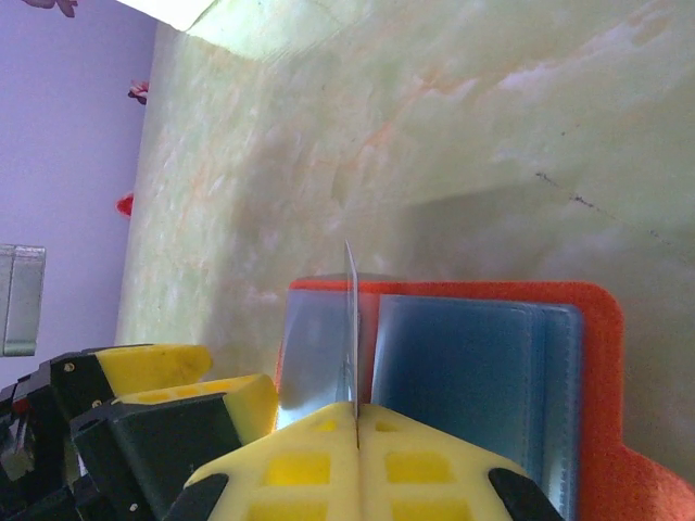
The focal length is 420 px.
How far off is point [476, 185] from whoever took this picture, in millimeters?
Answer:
The camera is 127 millimeters from point [476, 185].
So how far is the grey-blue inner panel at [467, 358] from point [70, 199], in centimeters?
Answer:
Around 63.0 centimeters.
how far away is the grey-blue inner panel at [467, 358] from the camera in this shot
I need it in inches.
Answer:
The depth is 4.4 inches.
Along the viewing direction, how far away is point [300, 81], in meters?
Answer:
Around 0.224 meters.
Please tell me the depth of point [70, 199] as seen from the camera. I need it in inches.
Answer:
About 22.6 inches from the camera.
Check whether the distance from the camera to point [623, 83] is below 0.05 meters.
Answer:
nope
